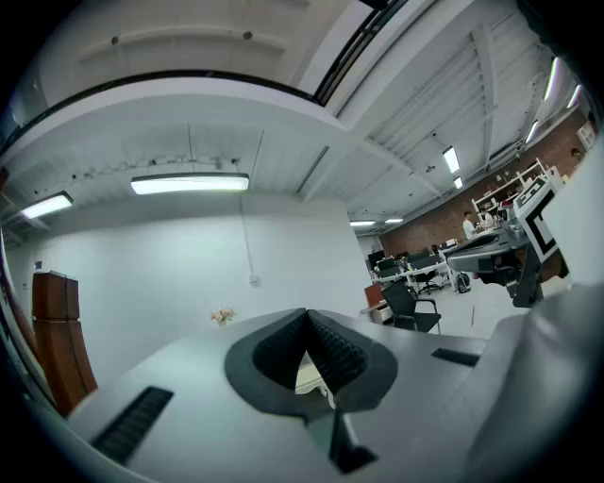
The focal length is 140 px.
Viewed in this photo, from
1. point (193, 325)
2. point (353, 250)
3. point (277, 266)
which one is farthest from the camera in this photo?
point (353, 250)

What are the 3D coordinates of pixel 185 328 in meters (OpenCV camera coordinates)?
(-1.239, 0.930, 1.086)

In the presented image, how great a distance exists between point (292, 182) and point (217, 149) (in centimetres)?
118.0

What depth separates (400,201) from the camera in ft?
13.37

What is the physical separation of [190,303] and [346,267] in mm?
2242

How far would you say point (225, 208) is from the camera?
1763 millimetres

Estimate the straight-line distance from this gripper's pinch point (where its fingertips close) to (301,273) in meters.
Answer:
1.85

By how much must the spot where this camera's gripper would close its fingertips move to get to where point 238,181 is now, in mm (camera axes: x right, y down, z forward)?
(-679, -653, 1211)

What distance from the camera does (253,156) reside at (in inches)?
57.63

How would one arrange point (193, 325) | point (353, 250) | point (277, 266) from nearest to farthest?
point (193, 325)
point (277, 266)
point (353, 250)

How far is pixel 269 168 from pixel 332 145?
33.56 inches

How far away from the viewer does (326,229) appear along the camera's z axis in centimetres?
241.3

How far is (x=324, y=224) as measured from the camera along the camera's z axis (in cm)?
243.7

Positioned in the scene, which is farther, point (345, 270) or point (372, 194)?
point (372, 194)

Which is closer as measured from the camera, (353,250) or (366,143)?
(366,143)

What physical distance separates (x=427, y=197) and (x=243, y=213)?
607.0 centimetres

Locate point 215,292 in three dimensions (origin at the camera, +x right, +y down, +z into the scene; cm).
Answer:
(-97.4, 58.4, 137.1)

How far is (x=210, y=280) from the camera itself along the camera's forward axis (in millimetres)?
1393

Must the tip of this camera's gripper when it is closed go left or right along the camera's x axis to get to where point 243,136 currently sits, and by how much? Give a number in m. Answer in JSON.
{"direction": "left", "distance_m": 0.622}

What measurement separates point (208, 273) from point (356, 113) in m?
2.29

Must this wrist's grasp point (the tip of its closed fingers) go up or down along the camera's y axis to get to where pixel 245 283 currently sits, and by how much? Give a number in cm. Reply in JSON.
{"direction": "down", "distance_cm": 45.5}

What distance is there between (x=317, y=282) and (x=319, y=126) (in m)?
1.87

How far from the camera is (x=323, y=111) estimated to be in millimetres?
1186

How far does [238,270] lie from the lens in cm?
157.2

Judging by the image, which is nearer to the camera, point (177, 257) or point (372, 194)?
point (177, 257)

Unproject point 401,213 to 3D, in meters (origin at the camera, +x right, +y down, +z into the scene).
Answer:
(4.078, -1.107, 5.225)

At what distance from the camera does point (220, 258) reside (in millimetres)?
1526
